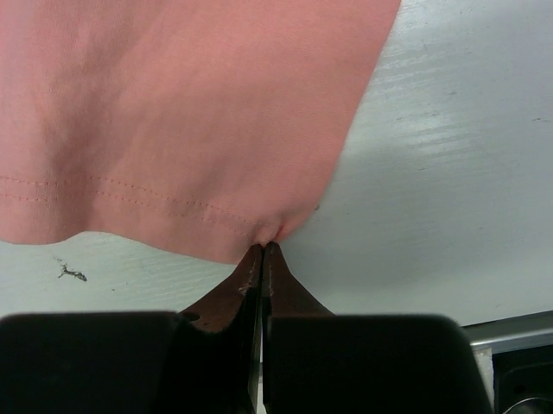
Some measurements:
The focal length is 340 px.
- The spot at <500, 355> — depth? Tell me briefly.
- 7.0in.
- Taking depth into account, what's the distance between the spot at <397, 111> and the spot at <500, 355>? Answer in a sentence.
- That's roughly 5.6in.
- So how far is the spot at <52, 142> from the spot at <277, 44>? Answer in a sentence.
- It's about 3.6in.
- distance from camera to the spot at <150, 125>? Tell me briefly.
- Somewhere near 5.1in.
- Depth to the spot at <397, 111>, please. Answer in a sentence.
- It's 5.1in away.
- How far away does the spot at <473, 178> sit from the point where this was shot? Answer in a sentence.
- It's about 5.4in away.
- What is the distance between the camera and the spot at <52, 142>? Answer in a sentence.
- It's roughly 5.0in from the lens.
